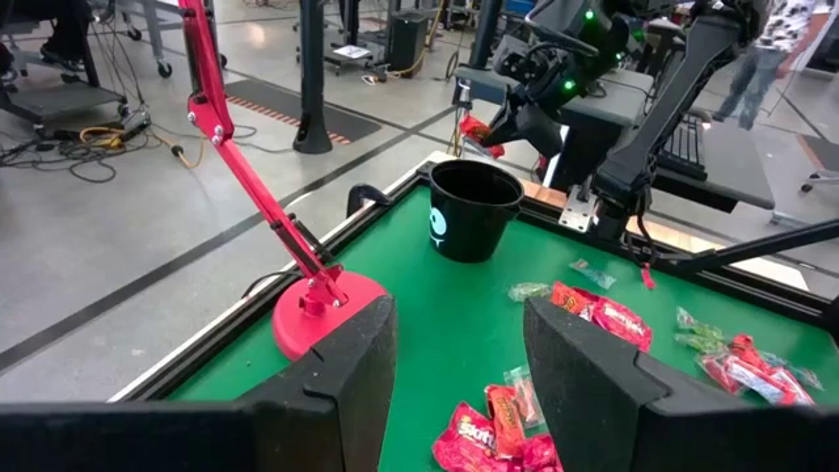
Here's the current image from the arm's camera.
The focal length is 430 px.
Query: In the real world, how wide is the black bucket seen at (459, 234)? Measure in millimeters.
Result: 126
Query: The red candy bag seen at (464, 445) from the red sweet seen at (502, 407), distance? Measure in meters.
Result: 0.057
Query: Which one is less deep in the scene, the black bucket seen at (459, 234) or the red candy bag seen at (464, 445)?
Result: red candy bag
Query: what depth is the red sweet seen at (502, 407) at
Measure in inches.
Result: 17.3
